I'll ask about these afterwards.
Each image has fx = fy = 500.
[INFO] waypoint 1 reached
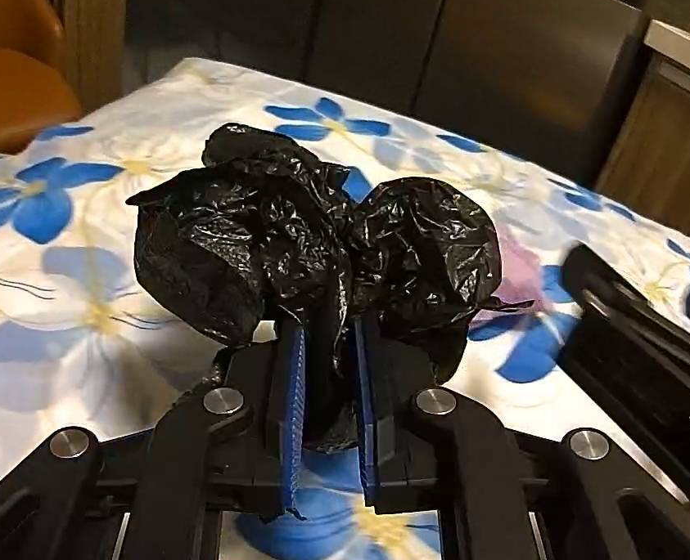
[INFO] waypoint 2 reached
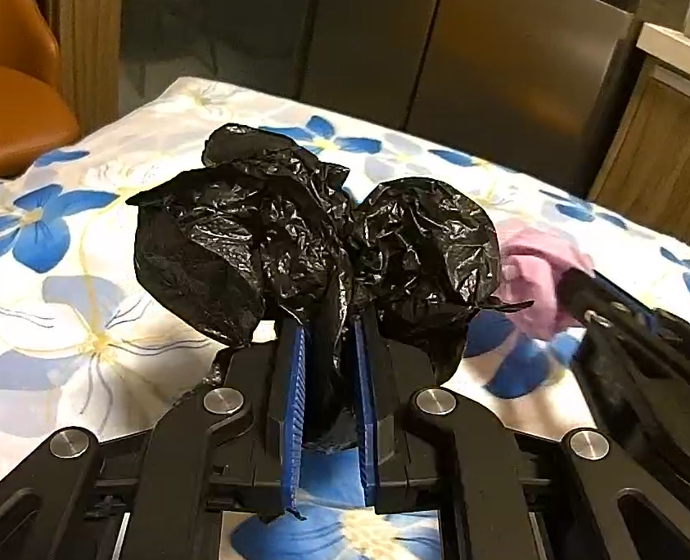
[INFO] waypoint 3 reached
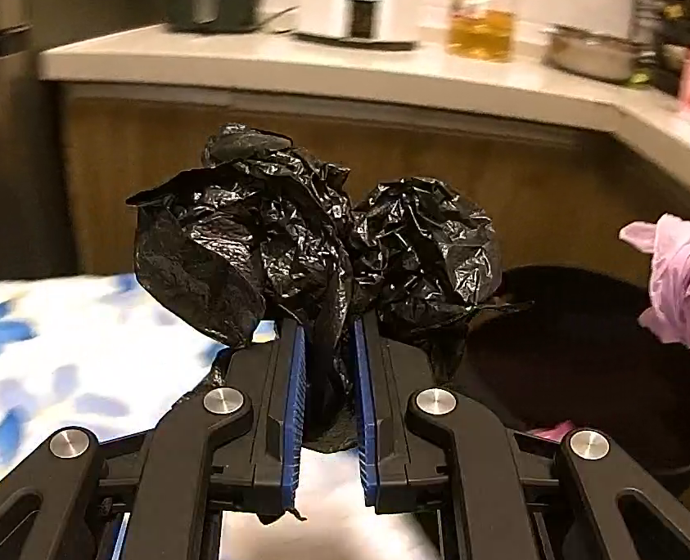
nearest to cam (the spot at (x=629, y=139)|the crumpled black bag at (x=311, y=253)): the crumpled black bag at (x=311, y=253)
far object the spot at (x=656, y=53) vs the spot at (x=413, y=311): the spot at (x=656, y=53)
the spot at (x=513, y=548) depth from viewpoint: 5.1 cm
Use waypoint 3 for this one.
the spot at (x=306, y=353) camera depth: 10.8 cm
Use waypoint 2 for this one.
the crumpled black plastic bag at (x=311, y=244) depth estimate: 11.0 cm
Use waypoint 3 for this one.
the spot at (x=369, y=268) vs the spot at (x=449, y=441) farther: the spot at (x=369, y=268)
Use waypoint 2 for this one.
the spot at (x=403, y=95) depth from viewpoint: 98.9 cm
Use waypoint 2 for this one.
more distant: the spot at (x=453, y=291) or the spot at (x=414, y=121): the spot at (x=414, y=121)
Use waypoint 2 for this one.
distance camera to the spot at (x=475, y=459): 6.6 cm
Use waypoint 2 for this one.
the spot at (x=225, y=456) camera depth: 7.1 cm
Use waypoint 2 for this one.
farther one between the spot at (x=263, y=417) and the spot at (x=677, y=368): the spot at (x=677, y=368)
